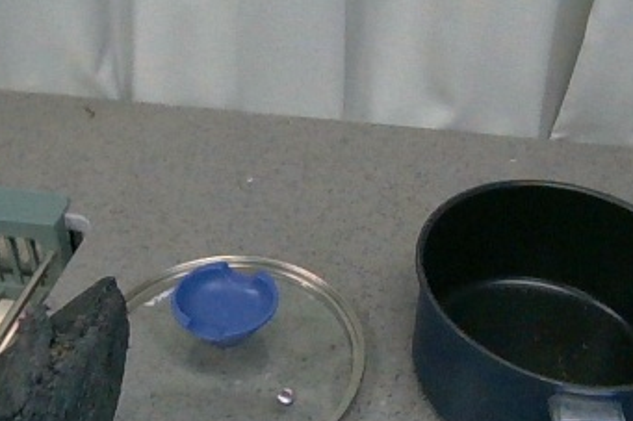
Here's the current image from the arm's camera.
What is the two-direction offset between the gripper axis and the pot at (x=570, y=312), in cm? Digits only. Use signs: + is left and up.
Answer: (-13.3, -26.8)
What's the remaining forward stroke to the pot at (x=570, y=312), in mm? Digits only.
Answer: 309
